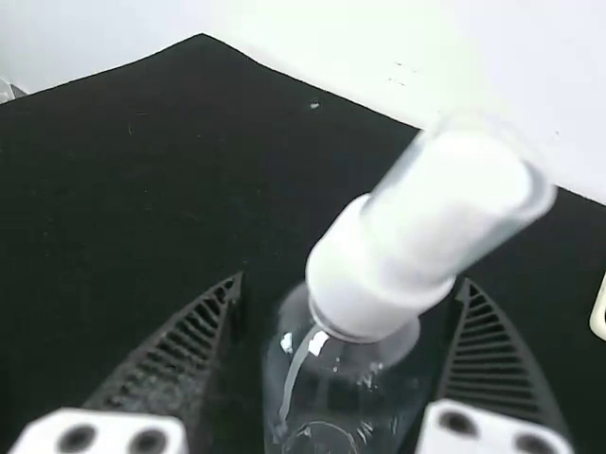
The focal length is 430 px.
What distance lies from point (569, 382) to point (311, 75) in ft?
1.06

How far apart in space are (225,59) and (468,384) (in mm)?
393

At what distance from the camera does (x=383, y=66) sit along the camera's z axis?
1.187 feet

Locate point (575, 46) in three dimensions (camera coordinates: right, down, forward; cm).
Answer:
(17.7, -11.1, 27.3)

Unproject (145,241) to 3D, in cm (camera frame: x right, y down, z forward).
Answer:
(-8.5, 1.1, 24.2)

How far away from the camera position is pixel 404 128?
1.128 feet

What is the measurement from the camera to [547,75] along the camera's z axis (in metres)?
0.29

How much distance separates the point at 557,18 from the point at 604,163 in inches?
4.06

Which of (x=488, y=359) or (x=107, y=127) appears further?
(x=107, y=127)

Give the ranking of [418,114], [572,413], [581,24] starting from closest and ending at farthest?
1. [572,413]
2. [581,24]
3. [418,114]

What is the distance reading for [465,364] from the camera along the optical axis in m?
0.09

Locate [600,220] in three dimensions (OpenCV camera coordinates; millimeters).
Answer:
(192, -1, 272)

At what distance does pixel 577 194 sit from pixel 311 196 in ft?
0.60

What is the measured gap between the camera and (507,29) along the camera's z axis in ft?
0.96

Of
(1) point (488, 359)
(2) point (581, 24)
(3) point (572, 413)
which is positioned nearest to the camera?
(1) point (488, 359)

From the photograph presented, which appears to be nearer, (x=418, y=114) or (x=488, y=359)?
(x=488, y=359)

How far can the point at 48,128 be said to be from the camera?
31.8 cm

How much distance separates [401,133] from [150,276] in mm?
217

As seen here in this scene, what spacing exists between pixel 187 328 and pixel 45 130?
0.28m

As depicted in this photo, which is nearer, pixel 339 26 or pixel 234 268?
pixel 234 268

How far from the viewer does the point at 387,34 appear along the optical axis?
344 mm

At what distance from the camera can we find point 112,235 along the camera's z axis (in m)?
0.24

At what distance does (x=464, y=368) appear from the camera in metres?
0.09
